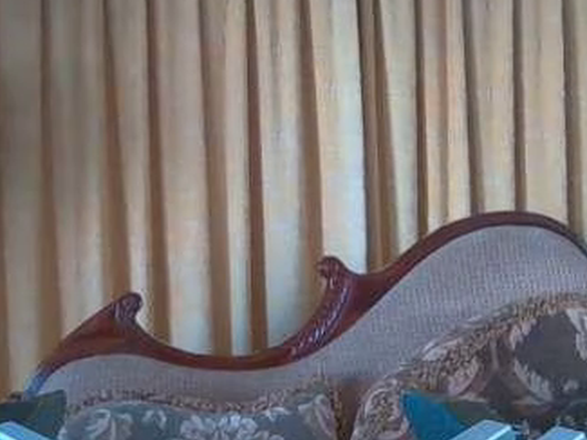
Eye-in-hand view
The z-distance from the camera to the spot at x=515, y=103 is nine feet.
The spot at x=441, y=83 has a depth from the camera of nine feet.
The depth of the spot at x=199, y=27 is eight feet.
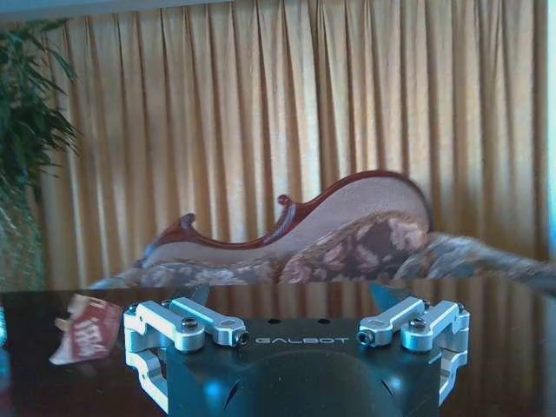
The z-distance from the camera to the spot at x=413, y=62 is eight feet.
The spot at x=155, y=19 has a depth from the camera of eight feet.
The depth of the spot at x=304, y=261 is five feet.
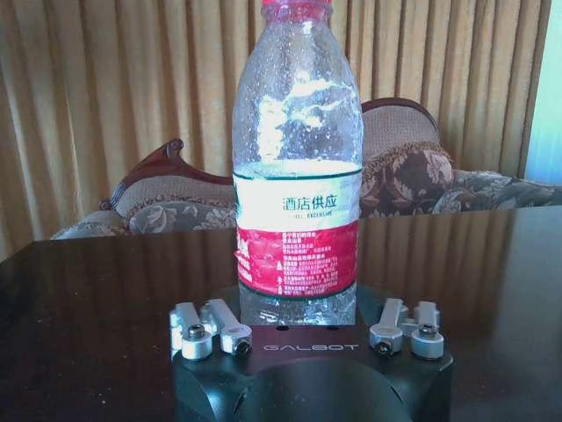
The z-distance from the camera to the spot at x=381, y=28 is seven feet.
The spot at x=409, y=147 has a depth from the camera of five feet.
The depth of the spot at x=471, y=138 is eight feet.
